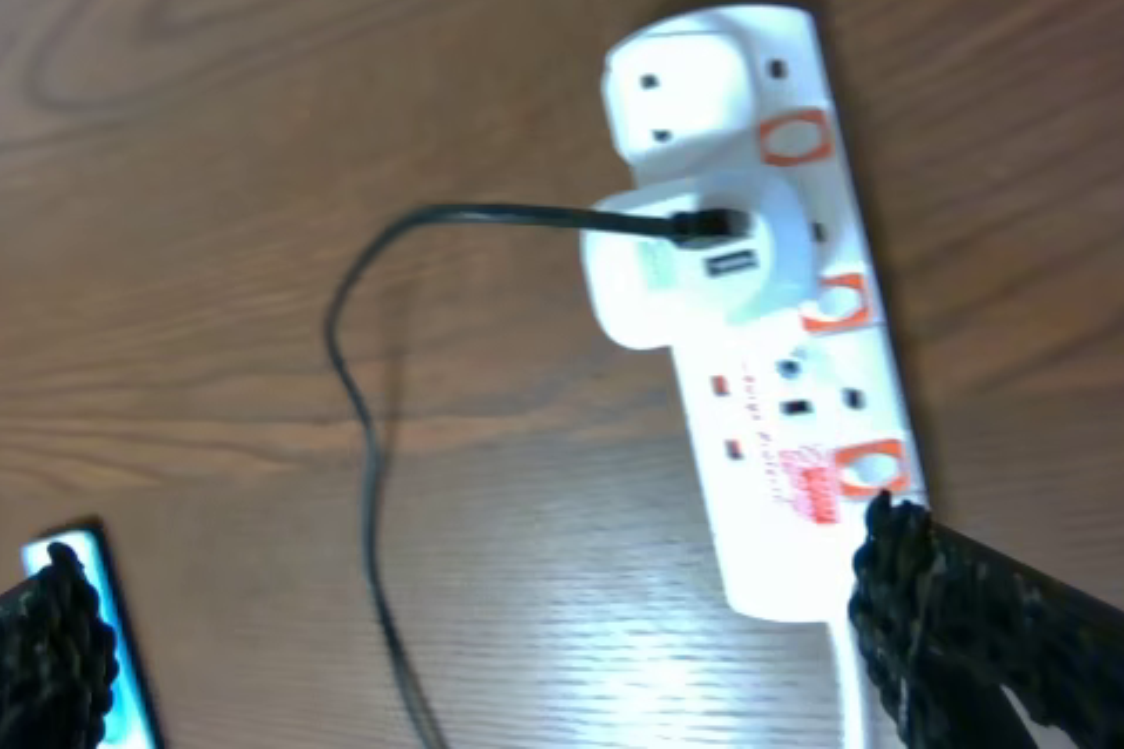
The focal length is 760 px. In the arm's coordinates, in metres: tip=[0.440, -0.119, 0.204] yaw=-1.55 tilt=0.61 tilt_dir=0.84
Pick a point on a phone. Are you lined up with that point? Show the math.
Phone: at (134, 712)
Where the gripper would land if lowered straight down: (705, 414)
Offset right in the picture ≈ -0.323 m
Offset up in the picture ≈ -0.204 m
Picture right, in the arm's axes = (cos(yaw), sin(yaw)) = (cos(-1.55), sin(-1.55)) = (0.021, -1.000)
Picture up, in the arm's axes = (-sin(yaw), cos(yaw)) = (1.000, 0.021)
Move = offset right × picture right + offset up × picture up = -0.323 × (0.021, -1.000) + (-0.204) × (1.000, 0.021) = (-0.211, 0.319) m
Goal = tip + move = (0.440, -0.119) + (-0.211, 0.319) = (0.229, 0.200) m
Length of the move = √((-0.211)² + 0.319²) = 0.382 m
Lined up (within 0.02 m)? 0.382 ≥ 0.02, so no
